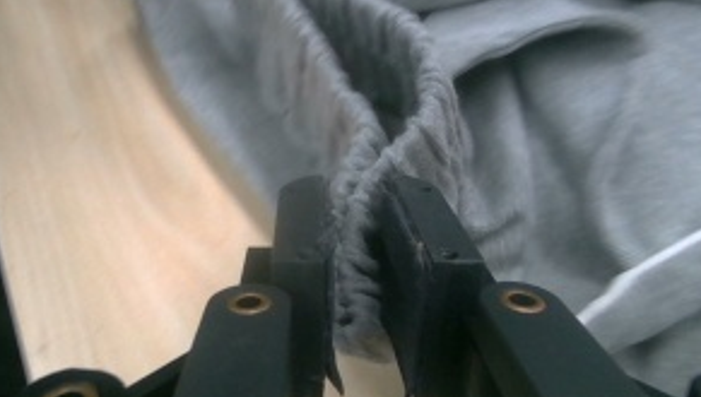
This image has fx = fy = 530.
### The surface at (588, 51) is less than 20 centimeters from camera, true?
yes

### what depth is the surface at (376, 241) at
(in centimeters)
Somewhere near 9.2 centimeters.

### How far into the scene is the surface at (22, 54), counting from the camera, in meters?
About 0.218 meters from the camera.

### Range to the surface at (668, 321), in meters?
0.110 meters, roughly.

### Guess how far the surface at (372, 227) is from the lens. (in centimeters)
Roughly 9.2 centimeters from the viewpoint.

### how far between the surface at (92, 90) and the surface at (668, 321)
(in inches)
I get 8.0 inches.

